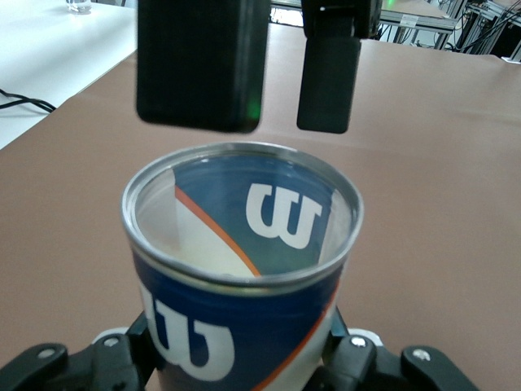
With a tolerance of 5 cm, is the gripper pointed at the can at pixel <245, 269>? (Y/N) Y
